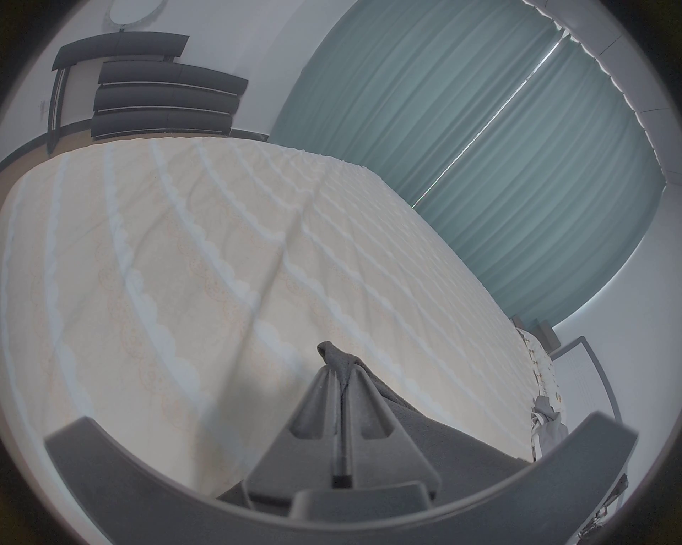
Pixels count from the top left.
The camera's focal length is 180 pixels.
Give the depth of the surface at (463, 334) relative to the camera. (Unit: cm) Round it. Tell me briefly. 37 centimeters.
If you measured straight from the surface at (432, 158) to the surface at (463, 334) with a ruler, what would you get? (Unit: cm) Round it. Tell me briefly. Just about 131 centimeters.
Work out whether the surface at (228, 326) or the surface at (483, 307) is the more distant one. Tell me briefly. My answer is the surface at (483, 307).
